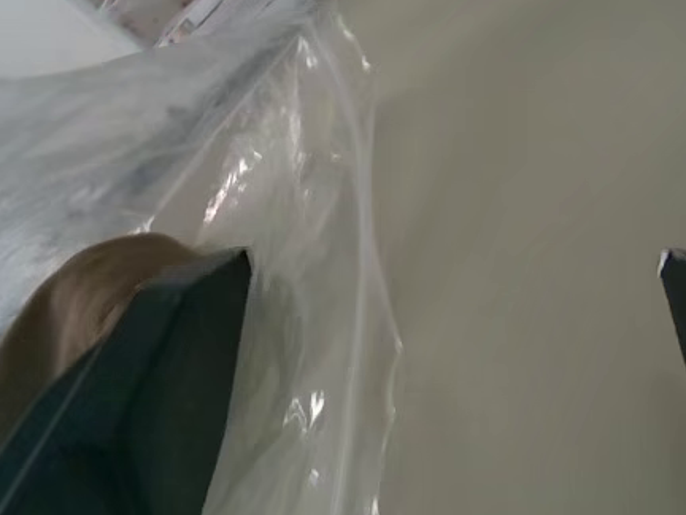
Q: From point <658, 277>, how far is point <485, 507>? Measure in centimetres. Digits only.
A: 5
Q: Would point <226, 344> be farther from the viewpoint than point <458, 345>? Write 1 for yes and 0 for no.
A: 0
Q: Relative to the camera, is point <682, 340> nearer than point <372, 468>? Write 1 for yes and 0 for no.
A: 1
Q: What's the additional depth of point <402, 361> compared with point <485, 507>? Measure in centimetres. Digits only.
A: 4
Q: What distance separates point <658, 277> from the camera? Measure in centimetres. Digits only.
A: 10
Q: I want to know how far point <372, 468> is from point <682, 340>. Measure in centimetres. Digits only.
A: 7
